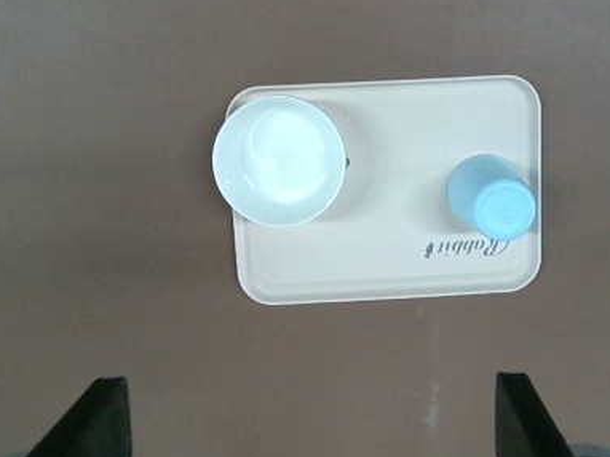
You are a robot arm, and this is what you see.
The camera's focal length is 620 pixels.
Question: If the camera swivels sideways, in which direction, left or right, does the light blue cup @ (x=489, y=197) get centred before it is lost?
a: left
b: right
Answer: b

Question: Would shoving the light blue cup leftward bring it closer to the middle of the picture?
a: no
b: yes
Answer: b

